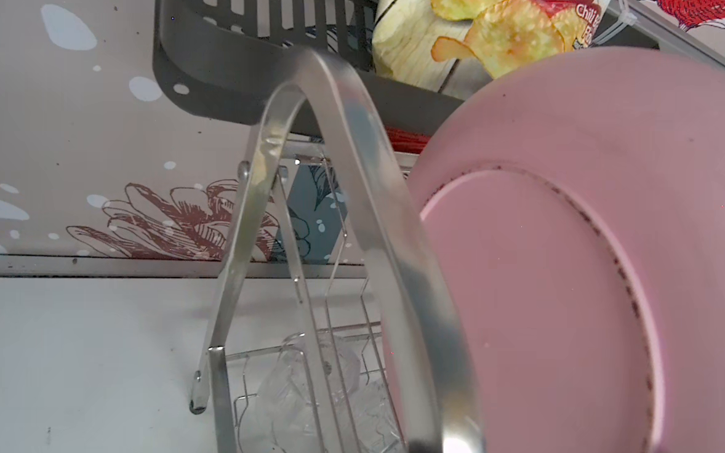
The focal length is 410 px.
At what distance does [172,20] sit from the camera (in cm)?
18.1

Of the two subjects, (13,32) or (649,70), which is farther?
(13,32)

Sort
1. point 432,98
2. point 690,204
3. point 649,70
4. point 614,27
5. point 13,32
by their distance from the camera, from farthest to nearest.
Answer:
point 614,27 > point 13,32 > point 432,98 > point 649,70 > point 690,204

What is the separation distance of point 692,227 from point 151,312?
0.496 m

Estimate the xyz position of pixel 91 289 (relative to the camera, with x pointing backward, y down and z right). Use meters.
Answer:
(-0.462, 0.064, -0.284)

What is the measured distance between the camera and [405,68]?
0.775 feet

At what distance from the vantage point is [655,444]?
0.308 ft

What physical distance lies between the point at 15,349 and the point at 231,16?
0.366m

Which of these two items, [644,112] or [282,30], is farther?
[282,30]

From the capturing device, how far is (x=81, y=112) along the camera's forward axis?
15.01 inches

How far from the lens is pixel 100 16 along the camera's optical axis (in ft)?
1.085

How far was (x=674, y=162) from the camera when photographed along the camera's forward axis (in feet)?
0.312

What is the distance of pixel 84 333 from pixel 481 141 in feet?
1.473

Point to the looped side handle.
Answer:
(370, 215)

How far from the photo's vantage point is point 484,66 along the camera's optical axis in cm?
24.0

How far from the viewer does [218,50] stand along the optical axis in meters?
0.183

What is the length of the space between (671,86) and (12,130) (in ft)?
1.523

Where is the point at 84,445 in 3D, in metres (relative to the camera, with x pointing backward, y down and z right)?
(-0.381, 0.183, -0.245)
